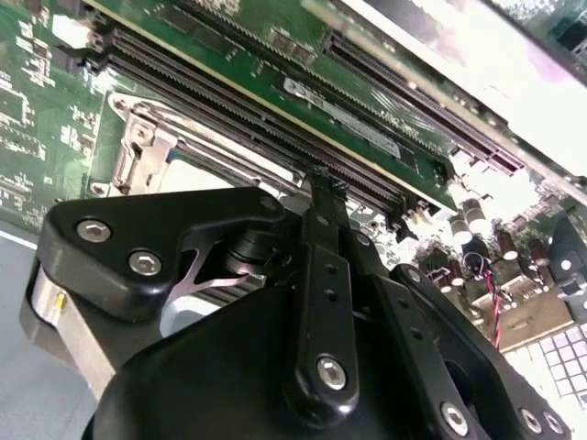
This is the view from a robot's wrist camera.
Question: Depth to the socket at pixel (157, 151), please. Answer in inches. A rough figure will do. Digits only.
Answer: 6

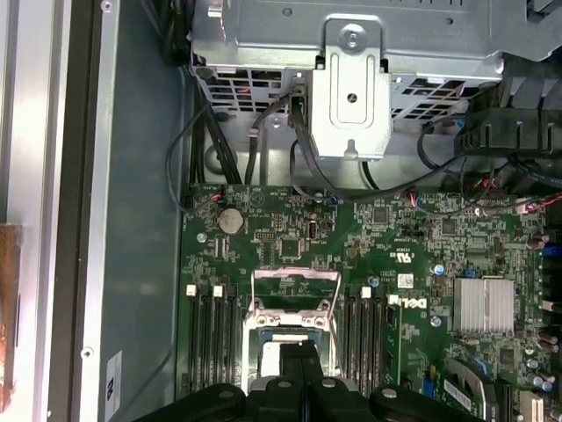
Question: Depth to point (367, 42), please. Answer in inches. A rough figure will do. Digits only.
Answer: 8

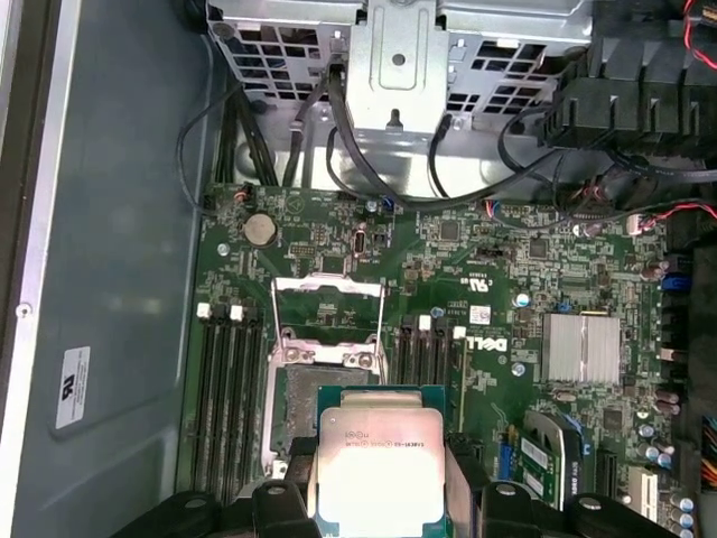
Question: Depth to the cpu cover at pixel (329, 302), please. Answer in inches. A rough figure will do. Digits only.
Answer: 11

